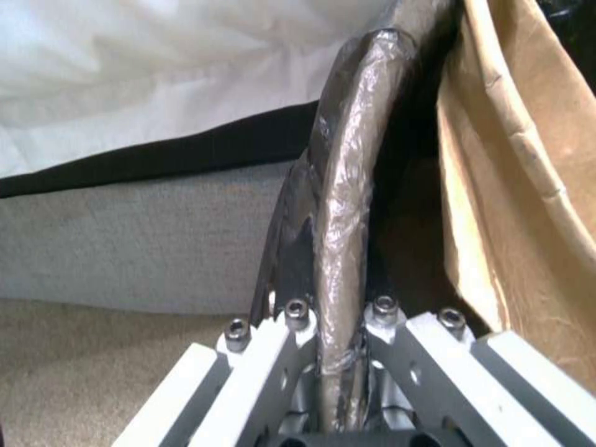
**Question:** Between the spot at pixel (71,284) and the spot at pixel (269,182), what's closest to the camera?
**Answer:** spot at pixel (269,182)

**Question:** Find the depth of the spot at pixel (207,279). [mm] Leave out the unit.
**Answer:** 327

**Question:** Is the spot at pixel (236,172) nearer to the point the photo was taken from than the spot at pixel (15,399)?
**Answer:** Yes.

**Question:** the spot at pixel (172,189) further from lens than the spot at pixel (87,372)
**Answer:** No.

